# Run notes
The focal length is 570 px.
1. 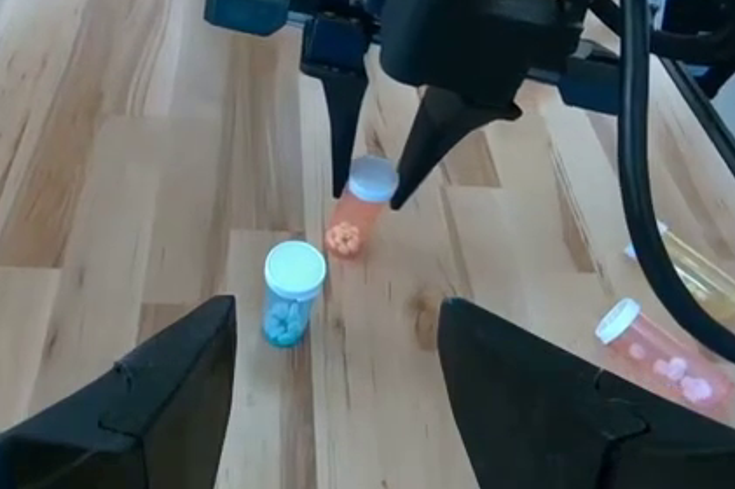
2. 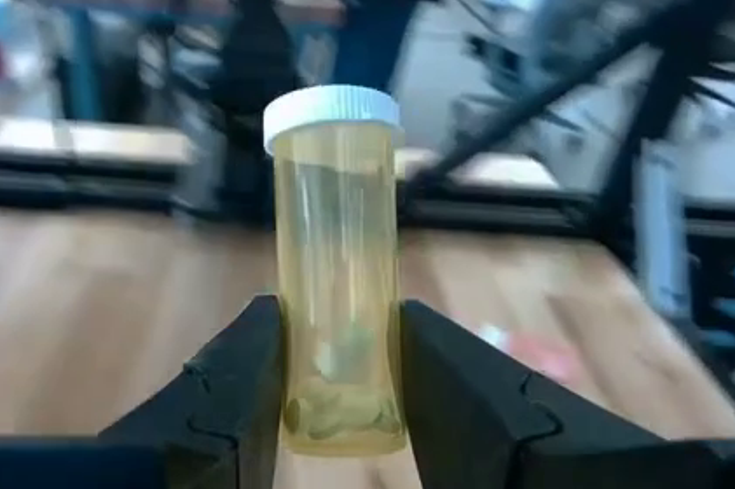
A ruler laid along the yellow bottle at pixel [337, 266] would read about 65 mm.
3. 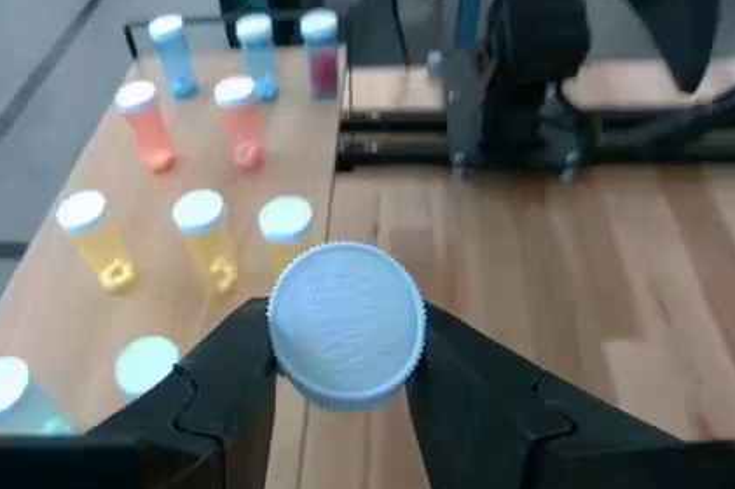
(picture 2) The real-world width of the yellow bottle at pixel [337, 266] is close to 21 mm.
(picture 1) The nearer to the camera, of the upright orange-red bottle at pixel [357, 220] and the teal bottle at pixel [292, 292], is the teal bottle.
